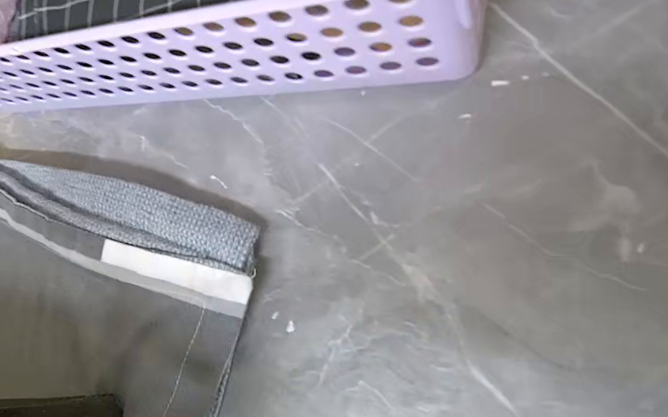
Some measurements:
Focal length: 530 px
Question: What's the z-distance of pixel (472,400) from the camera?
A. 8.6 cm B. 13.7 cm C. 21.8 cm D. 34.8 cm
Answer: C

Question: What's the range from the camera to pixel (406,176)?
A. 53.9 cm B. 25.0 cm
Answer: B

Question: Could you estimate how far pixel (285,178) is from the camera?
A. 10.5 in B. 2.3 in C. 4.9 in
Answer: A

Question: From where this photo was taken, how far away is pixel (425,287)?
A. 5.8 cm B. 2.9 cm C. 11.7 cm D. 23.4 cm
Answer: D

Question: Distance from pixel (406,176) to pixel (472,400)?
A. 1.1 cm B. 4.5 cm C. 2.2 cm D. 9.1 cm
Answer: D

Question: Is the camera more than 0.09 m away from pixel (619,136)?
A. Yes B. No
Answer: A

